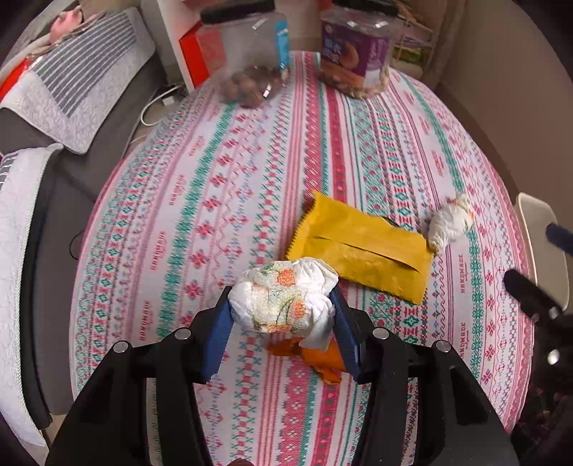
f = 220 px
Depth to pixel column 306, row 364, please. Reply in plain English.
In this image, the depth of pixel column 306, row 364 is roughly 15.5 centimeters.
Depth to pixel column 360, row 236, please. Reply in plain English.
In this image, the depth of pixel column 360, row 236 is roughly 17.0 centimeters.
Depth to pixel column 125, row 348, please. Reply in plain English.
In this image, the depth of pixel column 125, row 348 is roughly 6.0 centimeters.
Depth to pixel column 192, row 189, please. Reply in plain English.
In this image, the depth of pixel column 192, row 189 is roughly 22.1 centimeters.
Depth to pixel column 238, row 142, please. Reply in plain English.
In this image, the depth of pixel column 238, row 142 is roughly 24.4 centimeters.
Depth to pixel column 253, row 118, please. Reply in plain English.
In this image, the depth of pixel column 253, row 118 is roughly 26.5 centimeters.
